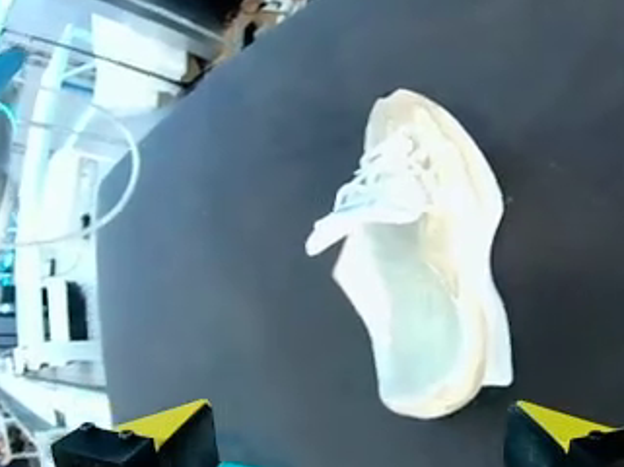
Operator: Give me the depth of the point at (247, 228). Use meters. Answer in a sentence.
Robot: The point at (247, 228) lies at roughly 0.56 m from the camera.
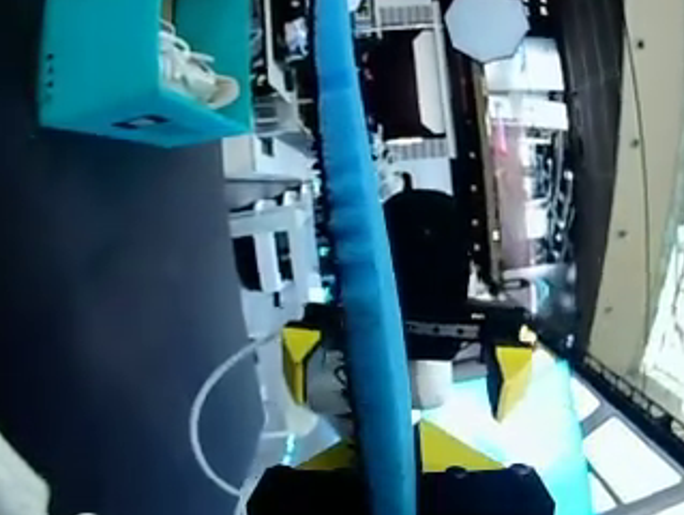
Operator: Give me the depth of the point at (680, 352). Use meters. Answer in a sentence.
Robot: The point at (680, 352) lies at roughly 4.46 m from the camera.
